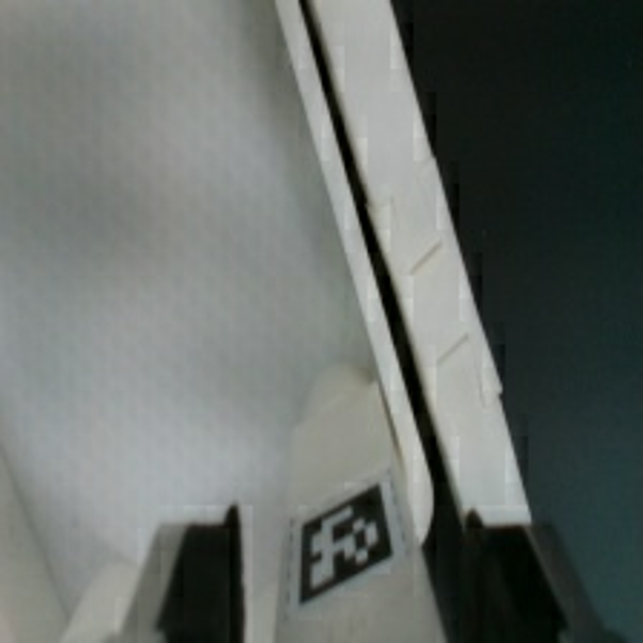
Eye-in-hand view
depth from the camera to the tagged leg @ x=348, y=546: About 9.5 centimetres.
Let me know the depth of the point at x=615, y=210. About 17.3 centimetres.
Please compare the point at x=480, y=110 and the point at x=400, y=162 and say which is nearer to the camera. The point at x=400, y=162.
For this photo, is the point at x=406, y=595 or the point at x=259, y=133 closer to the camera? The point at x=406, y=595.
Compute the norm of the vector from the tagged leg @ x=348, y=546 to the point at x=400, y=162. About 7.2 centimetres.
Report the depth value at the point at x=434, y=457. About 17.5 centimetres.
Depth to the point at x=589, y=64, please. About 16.6 centimetres.
